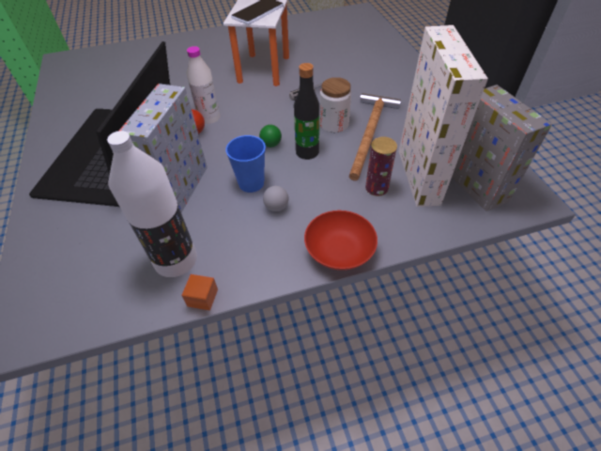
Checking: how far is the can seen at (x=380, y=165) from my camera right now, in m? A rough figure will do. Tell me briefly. Roughly 0.84 m.
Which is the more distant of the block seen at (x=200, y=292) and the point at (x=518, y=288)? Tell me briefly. The point at (x=518, y=288) is farther.
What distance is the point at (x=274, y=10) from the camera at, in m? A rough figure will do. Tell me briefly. 1.11 m from the camera.
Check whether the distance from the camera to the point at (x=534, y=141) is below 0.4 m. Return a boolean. False
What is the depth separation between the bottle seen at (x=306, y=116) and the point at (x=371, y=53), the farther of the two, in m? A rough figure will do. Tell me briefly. The point at (x=371, y=53) sits 0.42 m further back.
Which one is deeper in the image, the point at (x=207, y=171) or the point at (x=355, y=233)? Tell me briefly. It would be the point at (x=207, y=171).
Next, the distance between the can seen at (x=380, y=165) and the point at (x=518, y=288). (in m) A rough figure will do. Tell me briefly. About 0.94 m apart.
